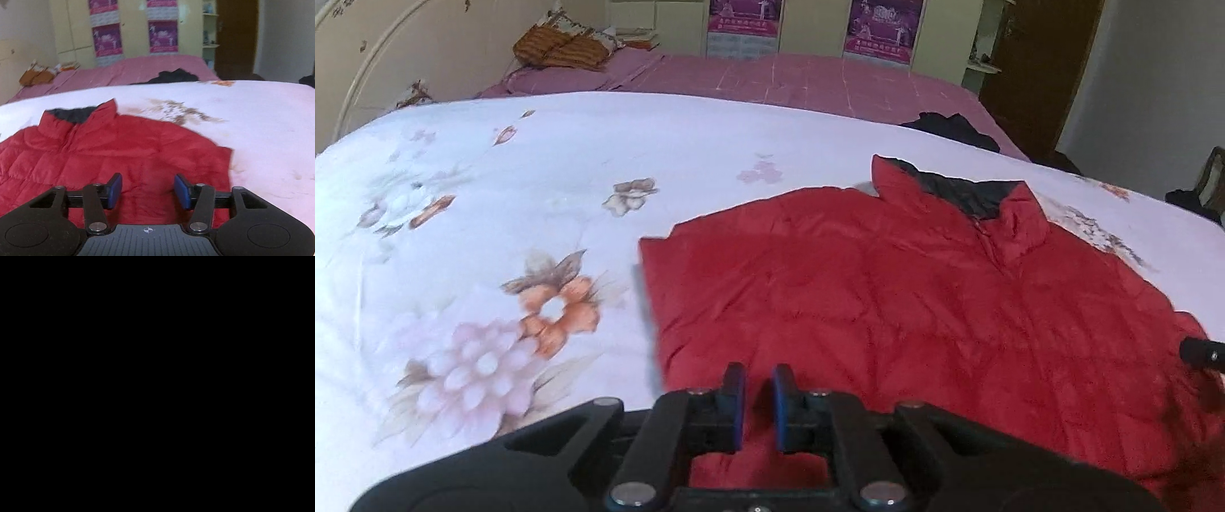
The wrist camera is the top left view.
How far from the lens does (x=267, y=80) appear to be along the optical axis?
239.7 centimetres

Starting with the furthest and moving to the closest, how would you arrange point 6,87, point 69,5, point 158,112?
point 69,5 → point 6,87 → point 158,112

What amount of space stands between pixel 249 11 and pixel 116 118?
117.36 inches

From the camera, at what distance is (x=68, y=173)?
8.35 inches

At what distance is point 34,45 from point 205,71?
1.80 metres

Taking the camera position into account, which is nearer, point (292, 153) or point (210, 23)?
point (292, 153)

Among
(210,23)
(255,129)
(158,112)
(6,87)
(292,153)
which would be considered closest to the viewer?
(292,153)

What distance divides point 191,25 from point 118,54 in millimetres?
1028

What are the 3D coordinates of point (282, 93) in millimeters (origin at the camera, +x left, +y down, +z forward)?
(-399, -115, 432)

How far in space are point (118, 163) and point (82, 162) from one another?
0.05m

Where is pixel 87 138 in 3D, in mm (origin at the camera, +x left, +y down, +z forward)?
(117, 17, 269)

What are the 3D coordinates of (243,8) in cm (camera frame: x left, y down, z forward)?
(-138.4, -191.2, 198.0)

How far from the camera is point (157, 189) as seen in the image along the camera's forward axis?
0.20 meters

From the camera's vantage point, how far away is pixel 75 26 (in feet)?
5.79

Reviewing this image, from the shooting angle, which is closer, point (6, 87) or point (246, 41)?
point (6, 87)

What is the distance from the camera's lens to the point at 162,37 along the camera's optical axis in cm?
198.0

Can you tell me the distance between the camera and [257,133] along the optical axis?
0.29 metres

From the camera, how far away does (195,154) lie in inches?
9.34

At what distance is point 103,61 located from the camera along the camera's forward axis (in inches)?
82.56

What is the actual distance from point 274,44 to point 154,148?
2.87m

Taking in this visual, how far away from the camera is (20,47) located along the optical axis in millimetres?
1158

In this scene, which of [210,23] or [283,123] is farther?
[210,23]

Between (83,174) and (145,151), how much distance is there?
9.6 centimetres
